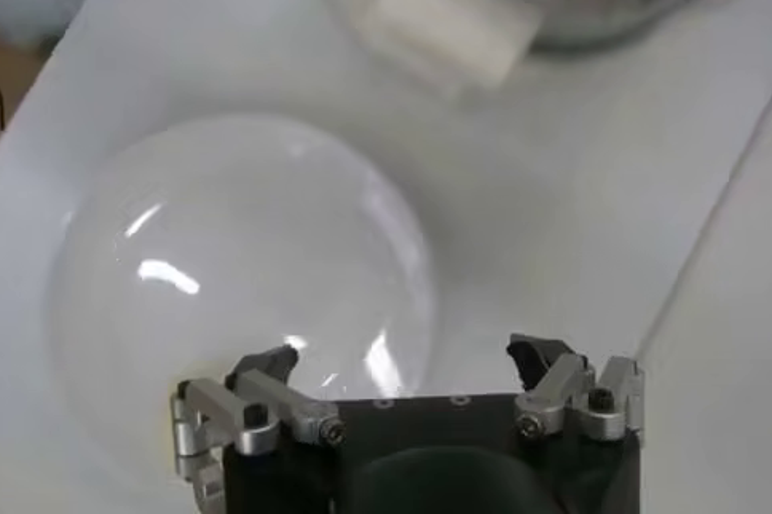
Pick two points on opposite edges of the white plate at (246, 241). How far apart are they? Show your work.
Actual size ≈ 31.1 cm
Edge pixels: (52, 344), (413, 218)
Size in the image = √((413 - 52)² + (344 - 218)²) = 382 px
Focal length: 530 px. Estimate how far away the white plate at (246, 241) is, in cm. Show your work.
Depth = focal length × actual size / size in the image = 530 × 31.1 / 382 = 43.1 cm
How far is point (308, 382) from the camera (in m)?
0.461
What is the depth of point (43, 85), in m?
0.408
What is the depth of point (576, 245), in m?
0.513
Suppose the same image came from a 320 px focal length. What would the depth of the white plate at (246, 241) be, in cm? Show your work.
Depth = focal length × actual size / size in the image = 320 × 31.1 / 382 = 26.1 cm
